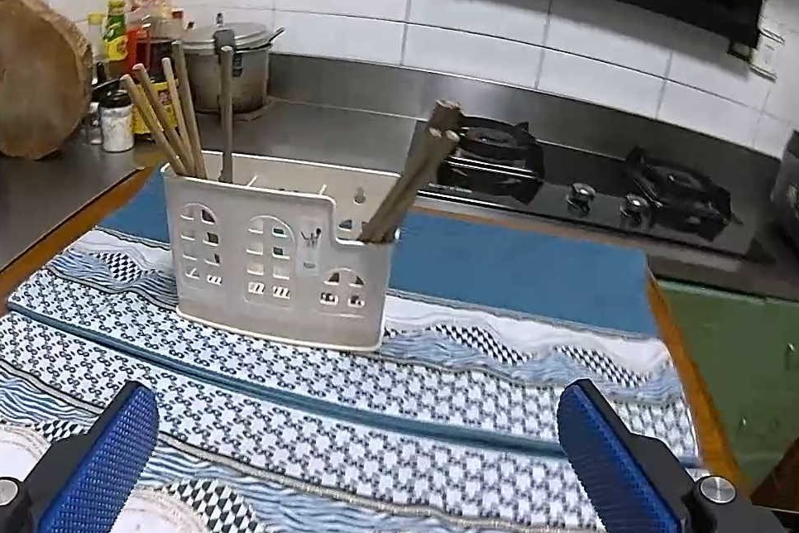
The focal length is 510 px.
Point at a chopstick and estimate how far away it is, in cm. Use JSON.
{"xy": [169, 150], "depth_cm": 37.1}
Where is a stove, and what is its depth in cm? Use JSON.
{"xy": [583, 191], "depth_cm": 81.5}
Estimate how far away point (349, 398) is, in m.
0.386
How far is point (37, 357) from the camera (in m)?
0.381
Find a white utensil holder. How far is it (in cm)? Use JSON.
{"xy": [270, 258], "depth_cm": 40.0}
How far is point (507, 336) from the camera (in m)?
0.468
